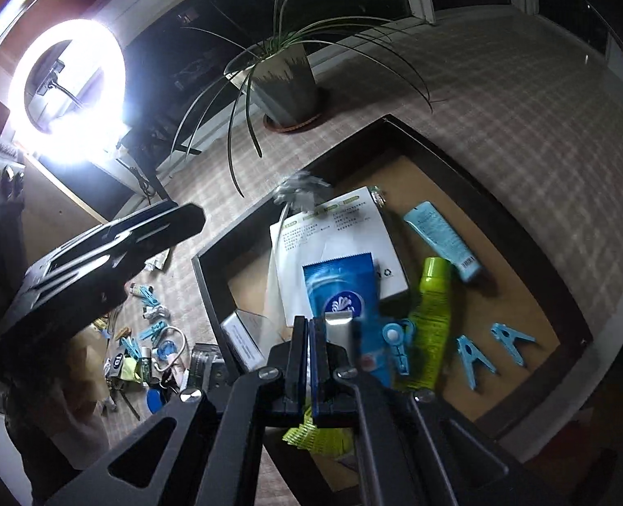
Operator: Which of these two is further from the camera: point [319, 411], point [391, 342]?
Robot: Point [391, 342]
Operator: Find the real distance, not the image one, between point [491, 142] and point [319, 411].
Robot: About 37.3 cm
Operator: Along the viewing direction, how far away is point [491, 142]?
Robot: About 25.9 cm
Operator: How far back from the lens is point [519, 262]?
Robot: About 18.8 cm
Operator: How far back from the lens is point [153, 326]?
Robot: About 35.0 cm
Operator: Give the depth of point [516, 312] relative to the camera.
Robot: About 18.8 cm
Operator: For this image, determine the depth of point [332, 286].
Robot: About 22.1 cm
